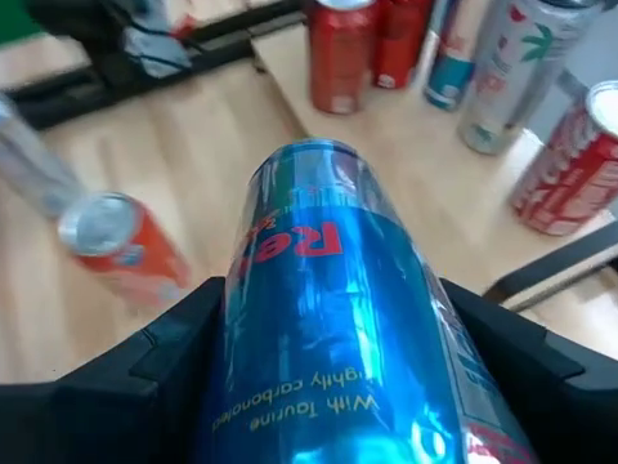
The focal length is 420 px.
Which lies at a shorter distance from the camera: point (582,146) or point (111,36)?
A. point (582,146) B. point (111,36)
A. point (582,146)
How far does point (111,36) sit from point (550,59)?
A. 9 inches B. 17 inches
B. 17 inches
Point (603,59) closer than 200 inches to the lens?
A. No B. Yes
B. Yes
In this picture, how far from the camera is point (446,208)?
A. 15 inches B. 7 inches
A. 15 inches
